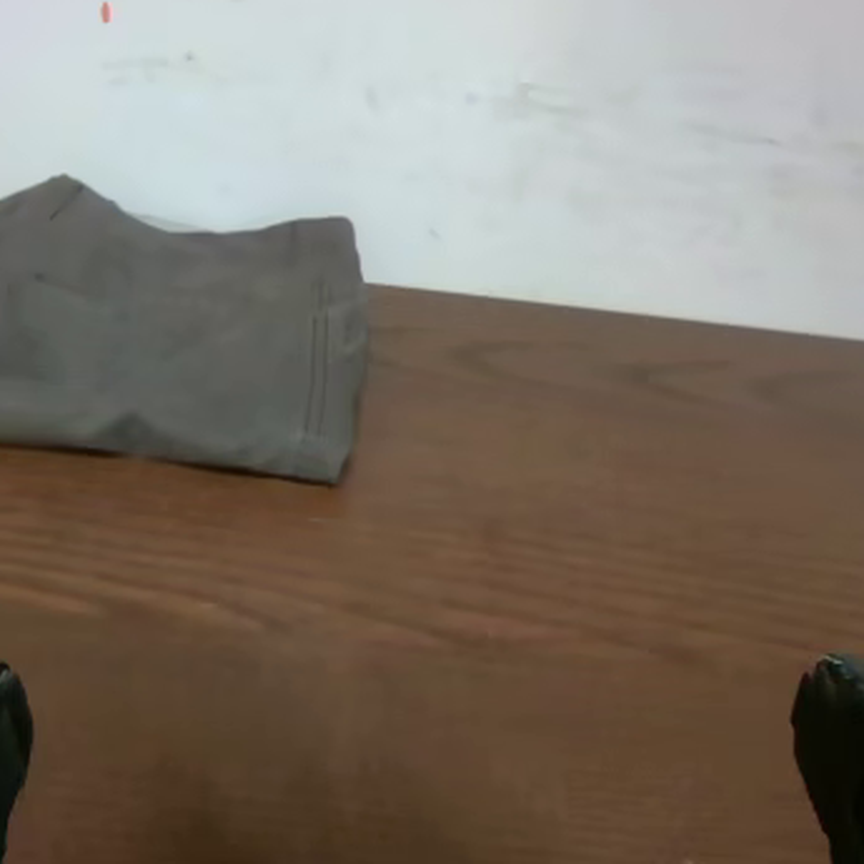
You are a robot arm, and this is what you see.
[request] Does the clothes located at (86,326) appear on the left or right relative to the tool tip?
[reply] left
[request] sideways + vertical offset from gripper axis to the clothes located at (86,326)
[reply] 18.7 centimetres left and 8.6 centimetres down
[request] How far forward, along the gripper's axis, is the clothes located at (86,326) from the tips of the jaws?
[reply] ~36.6 centimetres
